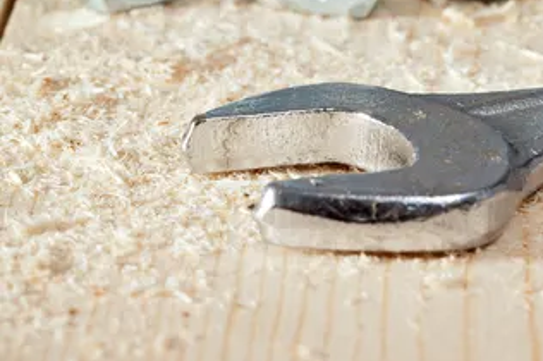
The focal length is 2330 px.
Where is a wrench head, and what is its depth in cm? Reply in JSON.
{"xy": [372, 136], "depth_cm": 23.3}
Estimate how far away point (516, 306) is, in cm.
21.7
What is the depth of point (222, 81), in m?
0.258
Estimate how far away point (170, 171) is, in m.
0.236
